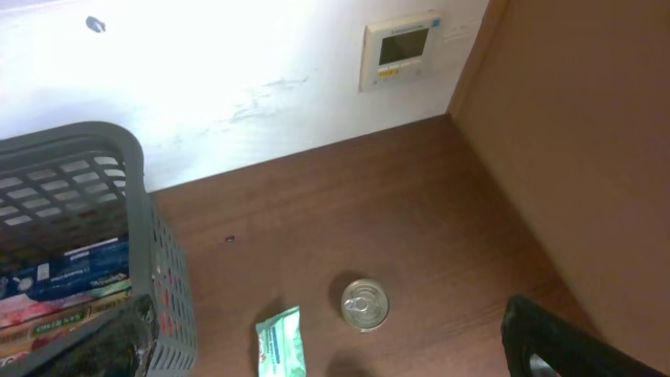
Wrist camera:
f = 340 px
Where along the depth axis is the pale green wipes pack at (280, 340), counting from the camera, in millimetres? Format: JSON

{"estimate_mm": 485}

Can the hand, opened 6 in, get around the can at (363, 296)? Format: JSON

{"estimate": true}

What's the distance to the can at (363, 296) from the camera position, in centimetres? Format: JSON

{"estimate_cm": 52.8}

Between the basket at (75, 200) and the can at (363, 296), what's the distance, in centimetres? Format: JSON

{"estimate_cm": 42.3}

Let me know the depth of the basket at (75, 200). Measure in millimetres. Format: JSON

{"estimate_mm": 440}

